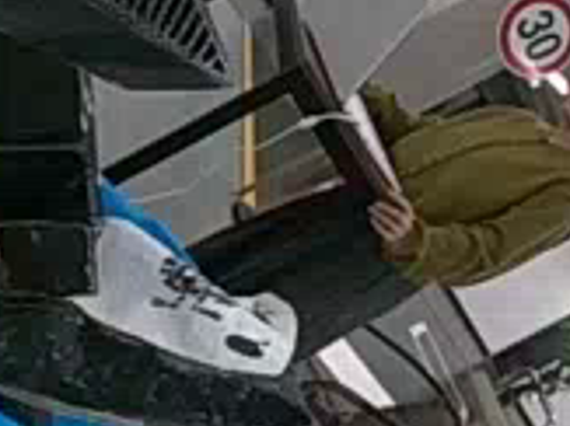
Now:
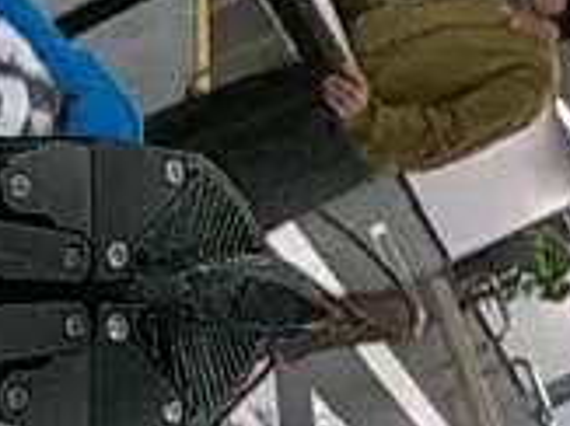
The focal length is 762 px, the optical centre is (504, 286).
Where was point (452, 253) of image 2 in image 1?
[491, 347]
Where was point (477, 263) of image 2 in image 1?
[516, 356]
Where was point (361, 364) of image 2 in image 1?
out of view
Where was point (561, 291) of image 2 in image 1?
out of view
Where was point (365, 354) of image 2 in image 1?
out of view
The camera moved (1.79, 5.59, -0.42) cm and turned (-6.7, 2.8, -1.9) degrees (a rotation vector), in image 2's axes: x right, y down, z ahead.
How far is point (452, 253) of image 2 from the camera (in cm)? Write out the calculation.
Match in image 1: (491, 347)
Lens distortion: small
Corrected for the turn = (491, 347) rotated by (6.7, -2.8, 1.9) degrees = (453, 257)
Parallax in y = 257 - 253 = 4 px, too small to triangulate
Estimated depth: about 865.9 cm
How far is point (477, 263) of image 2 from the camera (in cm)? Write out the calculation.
Match in image 1: (516, 356)
Lens distortion: small
Corrected for the turn = (516, 356) rotated by (6.7, -2.8, 1.9) degrees = (478, 266)
Parallax in y = 266 - 263 = 3 px, too small to triangulate
Estimated depth: about 860.6 cm
